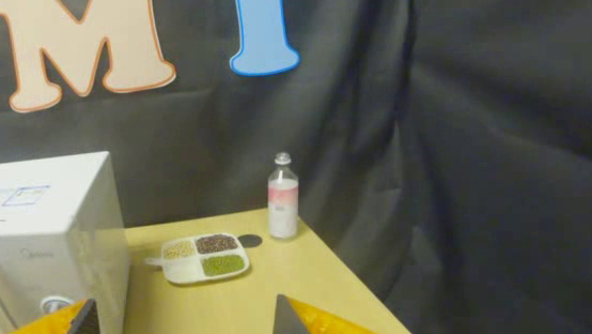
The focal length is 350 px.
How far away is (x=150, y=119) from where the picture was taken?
65.7cm

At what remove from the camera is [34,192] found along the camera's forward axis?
0.33m

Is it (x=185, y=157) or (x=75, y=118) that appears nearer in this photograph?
(x=75, y=118)

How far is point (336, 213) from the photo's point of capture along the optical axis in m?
0.92

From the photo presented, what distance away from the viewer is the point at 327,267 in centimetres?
59.8

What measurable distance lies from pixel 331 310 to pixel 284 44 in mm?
597

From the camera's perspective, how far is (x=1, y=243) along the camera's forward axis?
0.766 feet

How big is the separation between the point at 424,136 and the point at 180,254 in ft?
2.20

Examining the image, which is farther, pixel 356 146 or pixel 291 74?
pixel 356 146

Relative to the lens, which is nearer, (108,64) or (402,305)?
(108,64)

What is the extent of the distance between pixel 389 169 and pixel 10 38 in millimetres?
1001

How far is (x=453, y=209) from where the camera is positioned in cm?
81.6

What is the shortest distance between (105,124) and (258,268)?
1.479 feet

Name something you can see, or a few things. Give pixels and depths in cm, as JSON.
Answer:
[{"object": "microwave", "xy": [30, 240], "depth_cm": 24.6}, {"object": "table", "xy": [232, 327], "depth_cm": 44.5}, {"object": "small bottle", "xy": [282, 197], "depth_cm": 65.8}]

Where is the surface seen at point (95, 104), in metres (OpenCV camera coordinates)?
(-0.401, -0.149, 0.600)

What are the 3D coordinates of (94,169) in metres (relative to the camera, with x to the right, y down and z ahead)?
(-0.283, 0.005, 0.424)

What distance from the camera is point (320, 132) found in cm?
81.3

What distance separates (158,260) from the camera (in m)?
0.58
